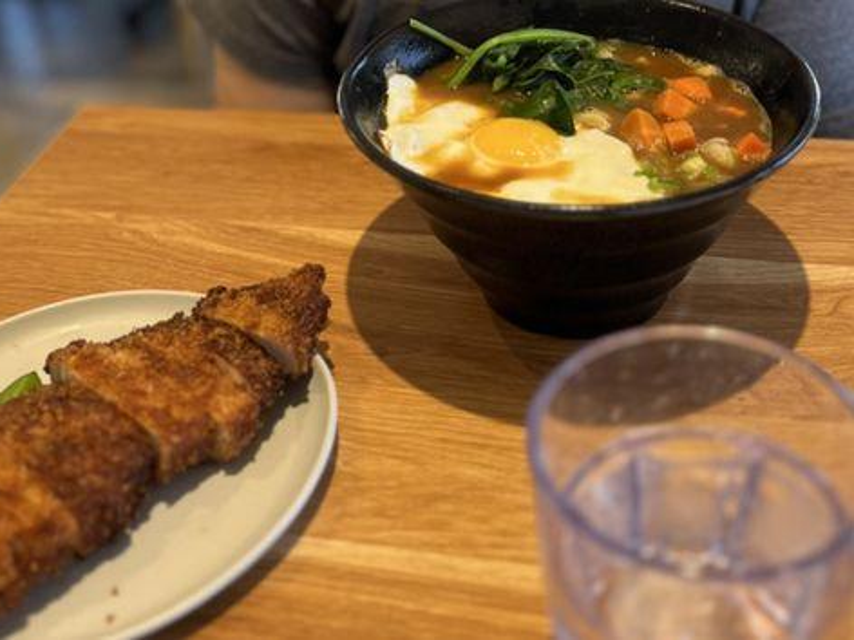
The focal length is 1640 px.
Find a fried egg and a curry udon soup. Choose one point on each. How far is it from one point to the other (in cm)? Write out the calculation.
Fried egg: at (507, 150), depth ≈ 63.4 cm
Curry udon soup: at (572, 122), depth ≈ 64.7 cm
Gap across the image ≈ 3.0 cm
Depth gap = 64.7 - 63.4 = 1.3 cm
Total distance = sqrt(gap across the image^2 + depth gap^2) = sqrt(3.0^2 + 1.3^2) = 3.3 cm
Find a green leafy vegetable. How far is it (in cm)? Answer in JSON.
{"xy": [547, 73], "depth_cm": 67.0}
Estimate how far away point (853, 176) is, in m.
0.72
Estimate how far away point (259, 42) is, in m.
0.89
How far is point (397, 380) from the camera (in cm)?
63.0
